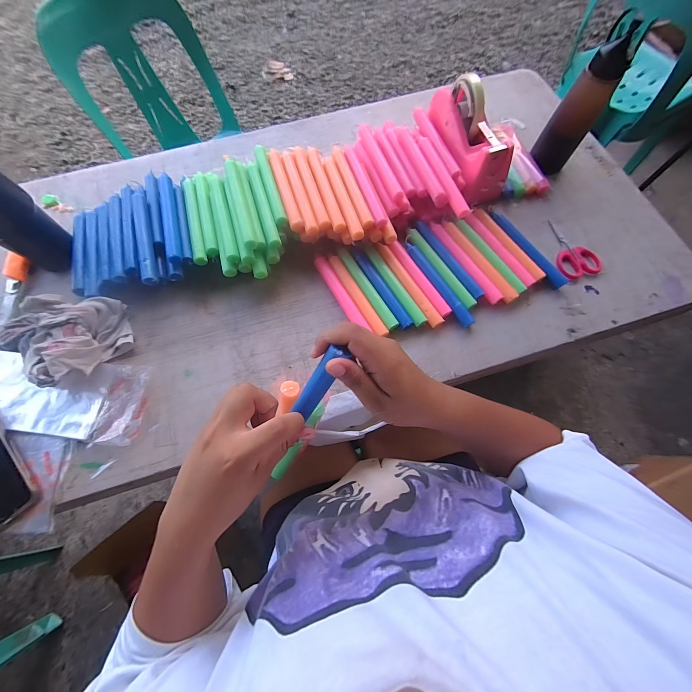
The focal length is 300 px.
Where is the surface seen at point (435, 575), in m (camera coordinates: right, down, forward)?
(0.069, 0.176, 0.227)

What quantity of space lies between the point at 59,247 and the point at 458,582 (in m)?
0.677

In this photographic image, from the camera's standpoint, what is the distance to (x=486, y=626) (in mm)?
185

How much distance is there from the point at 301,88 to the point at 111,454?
197.4 centimetres

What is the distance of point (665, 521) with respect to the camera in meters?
0.212

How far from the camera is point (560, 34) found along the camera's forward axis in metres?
1.614

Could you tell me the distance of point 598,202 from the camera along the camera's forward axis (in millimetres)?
502

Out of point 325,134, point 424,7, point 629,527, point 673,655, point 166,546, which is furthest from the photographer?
point 424,7

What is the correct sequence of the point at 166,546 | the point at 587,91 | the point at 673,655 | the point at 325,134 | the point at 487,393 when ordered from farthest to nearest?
the point at 487,393 → the point at 325,134 → the point at 587,91 → the point at 166,546 → the point at 673,655

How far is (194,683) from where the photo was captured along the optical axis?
0.693 feet

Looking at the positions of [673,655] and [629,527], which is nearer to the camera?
[673,655]

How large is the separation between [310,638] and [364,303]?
35.9cm

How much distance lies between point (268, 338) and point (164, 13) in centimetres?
103.3

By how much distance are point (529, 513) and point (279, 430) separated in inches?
8.44

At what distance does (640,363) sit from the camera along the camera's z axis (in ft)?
3.796

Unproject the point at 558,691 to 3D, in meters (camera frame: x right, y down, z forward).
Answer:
(0.109, 0.177, 0.152)

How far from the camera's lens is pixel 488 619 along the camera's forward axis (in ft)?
0.616

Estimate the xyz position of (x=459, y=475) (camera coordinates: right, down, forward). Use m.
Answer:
(0.133, 0.152, 0.346)

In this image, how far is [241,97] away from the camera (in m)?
1.594

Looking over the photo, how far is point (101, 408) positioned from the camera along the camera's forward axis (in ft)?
1.288

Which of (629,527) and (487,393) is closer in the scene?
(629,527)

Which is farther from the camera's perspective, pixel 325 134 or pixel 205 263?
pixel 325 134

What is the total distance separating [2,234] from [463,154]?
0.690m
